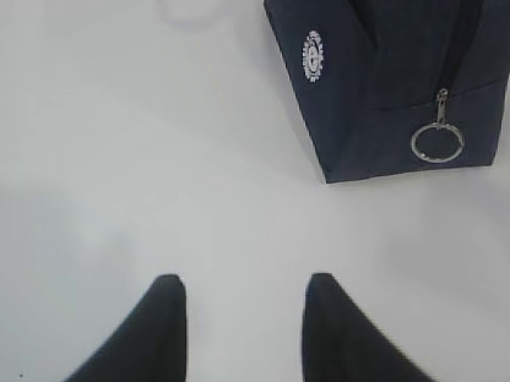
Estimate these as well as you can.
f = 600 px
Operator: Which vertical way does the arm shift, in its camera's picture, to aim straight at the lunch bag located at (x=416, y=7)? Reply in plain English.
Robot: Needs to go up.
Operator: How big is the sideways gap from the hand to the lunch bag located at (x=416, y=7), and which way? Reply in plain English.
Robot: Close to 9.1 cm to the right.
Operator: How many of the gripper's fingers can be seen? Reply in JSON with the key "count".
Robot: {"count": 2}
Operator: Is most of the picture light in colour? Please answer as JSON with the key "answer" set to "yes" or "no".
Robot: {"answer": "yes"}
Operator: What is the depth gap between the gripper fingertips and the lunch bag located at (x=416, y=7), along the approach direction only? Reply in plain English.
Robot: Close to 22.3 cm.
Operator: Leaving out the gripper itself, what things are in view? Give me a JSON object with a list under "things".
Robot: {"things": ["dark navy fabric item with a white emblem", "metal ring", "white surface"]}
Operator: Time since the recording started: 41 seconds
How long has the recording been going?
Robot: The recording has been going for 41 seconds.
